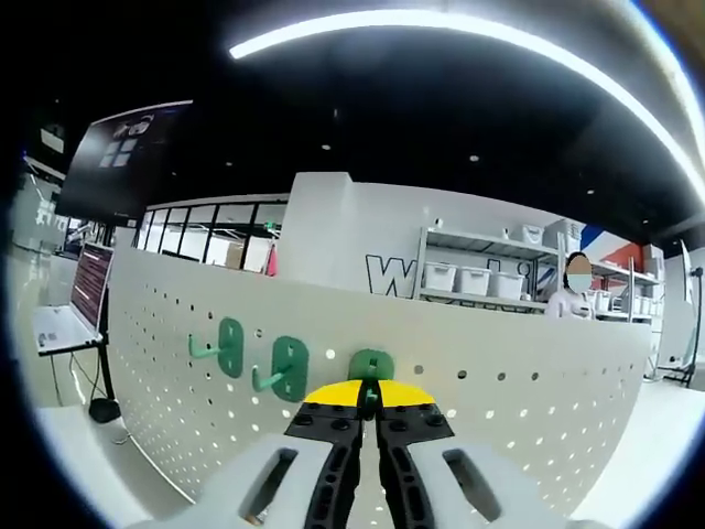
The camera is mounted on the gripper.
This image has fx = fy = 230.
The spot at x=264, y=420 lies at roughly 0.13 m from the camera.
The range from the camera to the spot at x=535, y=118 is 1.32 m.
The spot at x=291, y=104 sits 1.72 m from the camera.
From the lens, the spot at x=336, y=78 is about 1.44 m away.
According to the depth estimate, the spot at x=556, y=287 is 1.83 m from the camera.
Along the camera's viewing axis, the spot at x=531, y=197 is 2.40 m out.
